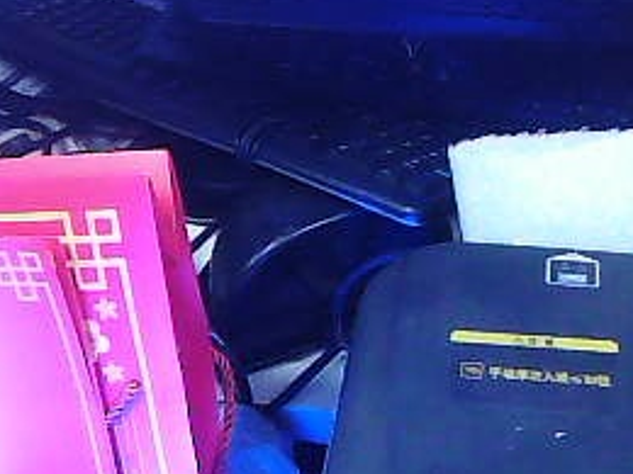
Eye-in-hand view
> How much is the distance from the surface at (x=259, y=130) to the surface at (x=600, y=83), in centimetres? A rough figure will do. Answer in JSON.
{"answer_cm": 22}
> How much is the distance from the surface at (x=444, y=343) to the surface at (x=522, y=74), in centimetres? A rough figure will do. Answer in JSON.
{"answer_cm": 32}
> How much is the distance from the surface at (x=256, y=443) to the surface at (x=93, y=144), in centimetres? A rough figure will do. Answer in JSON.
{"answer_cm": 29}
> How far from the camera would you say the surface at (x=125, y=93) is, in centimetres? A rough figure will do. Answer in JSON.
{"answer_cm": 75}
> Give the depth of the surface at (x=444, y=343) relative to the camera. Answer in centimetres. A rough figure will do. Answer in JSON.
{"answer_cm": 45}
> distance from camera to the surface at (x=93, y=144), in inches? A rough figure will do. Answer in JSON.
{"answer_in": 31}
